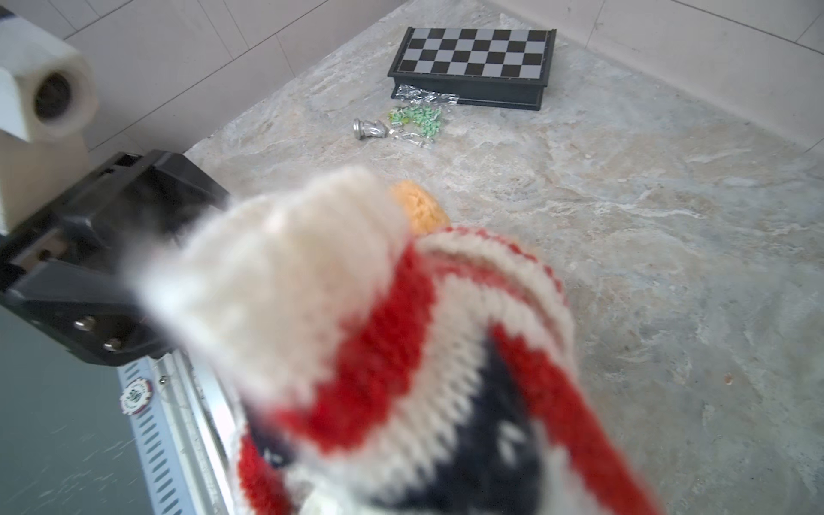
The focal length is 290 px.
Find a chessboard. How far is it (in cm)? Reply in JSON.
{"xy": [487, 65], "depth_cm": 45.3}
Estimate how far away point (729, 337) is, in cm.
29.9
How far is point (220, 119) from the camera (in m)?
0.611
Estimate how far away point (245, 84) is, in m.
0.597
